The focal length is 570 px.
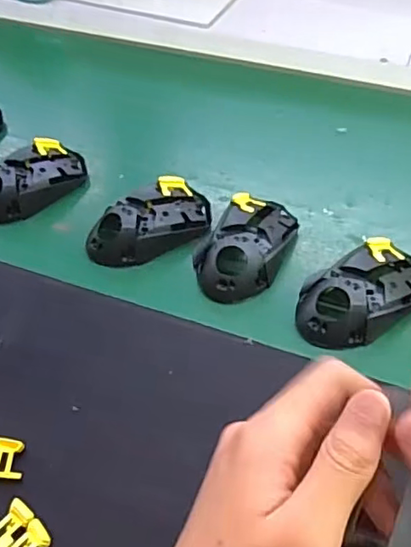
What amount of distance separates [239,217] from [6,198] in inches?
8.85

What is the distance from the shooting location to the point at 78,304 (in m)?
0.460

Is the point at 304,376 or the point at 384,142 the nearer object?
the point at 304,376

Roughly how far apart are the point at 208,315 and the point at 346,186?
209 mm

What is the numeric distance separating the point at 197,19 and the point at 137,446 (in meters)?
0.643

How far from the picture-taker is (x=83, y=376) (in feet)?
1.392

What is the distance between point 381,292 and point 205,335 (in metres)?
0.139

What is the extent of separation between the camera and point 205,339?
1.447 ft

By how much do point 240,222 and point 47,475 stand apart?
252 millimetres

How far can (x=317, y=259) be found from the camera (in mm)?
512

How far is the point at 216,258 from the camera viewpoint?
1.568 ft

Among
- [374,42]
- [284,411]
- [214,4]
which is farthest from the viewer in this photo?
[214,4]

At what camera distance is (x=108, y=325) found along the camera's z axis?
44.8cm

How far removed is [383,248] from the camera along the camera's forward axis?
1.589 ft

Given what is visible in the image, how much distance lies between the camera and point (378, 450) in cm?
21.7

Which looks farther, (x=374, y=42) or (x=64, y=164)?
(x=374, y=42)

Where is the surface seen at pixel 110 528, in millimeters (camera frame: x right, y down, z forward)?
(-61, 165, 367)

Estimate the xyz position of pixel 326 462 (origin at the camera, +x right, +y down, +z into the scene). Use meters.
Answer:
(0.045, 0.071, 0.216)

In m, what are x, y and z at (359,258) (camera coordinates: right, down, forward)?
(0.124, -0.012, 0.467)

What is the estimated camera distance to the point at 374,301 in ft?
1.447

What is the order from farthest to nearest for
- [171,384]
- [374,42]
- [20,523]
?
1. [374,42]
2. [171,384]
3. [20,523]

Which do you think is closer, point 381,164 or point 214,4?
point 381,164

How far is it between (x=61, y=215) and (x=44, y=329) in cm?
15.7
